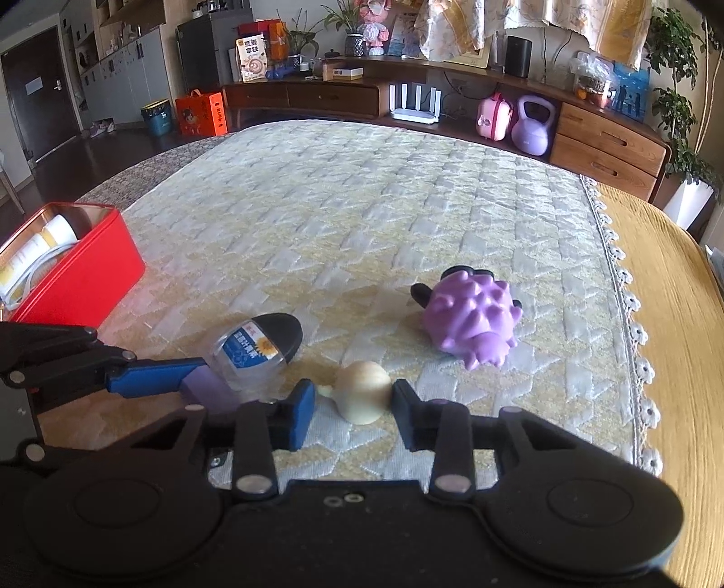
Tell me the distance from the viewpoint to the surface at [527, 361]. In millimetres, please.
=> 179 millimetres
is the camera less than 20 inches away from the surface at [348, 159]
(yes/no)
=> yes
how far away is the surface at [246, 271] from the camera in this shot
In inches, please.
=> 9.4 inches
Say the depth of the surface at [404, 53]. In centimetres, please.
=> 138.8 centimetres
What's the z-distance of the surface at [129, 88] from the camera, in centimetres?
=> 222.5 centimetres
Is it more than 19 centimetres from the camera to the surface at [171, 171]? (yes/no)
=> yes
